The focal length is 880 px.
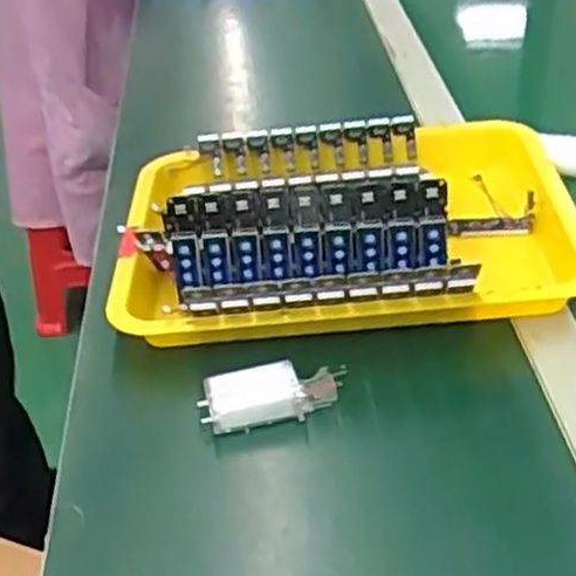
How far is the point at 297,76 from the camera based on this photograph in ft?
4.668

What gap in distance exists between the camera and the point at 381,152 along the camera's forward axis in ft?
2.576

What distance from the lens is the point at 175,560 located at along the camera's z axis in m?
0.459

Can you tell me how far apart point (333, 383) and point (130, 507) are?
14.6 cm

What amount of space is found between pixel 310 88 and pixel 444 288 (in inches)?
36.85

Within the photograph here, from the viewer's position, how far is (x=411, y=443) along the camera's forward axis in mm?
526

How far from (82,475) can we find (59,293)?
151.8 cm

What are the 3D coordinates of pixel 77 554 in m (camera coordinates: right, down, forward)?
(-0.116, 0.147, 0.468)

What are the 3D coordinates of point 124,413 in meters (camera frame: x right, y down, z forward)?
(-0.104, 0.081, 0.554)

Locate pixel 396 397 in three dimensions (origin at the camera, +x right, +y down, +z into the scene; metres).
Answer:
(0.070, 0.071, 0.564)

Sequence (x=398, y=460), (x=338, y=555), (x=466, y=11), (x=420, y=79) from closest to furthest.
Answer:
(x=338, y=555) → (x=398, y=460) → (x=420, y=79) → (x=466, y=11)

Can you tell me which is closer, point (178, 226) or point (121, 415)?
point (121, 415)

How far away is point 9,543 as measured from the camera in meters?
0.892

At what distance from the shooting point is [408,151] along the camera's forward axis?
2.570 ft

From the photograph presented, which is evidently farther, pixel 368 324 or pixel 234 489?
pixel 368 324

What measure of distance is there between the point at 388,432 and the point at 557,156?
0.337 metres

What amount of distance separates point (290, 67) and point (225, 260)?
2.842 ft

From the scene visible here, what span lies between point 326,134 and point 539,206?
20.0 cm

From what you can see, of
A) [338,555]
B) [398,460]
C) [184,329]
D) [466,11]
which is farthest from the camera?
[466,11]

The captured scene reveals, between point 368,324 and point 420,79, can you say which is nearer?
point 368,324

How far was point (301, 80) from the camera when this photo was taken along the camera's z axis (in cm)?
143.4

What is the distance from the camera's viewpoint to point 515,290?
0.572m

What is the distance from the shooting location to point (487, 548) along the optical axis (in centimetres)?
45.2
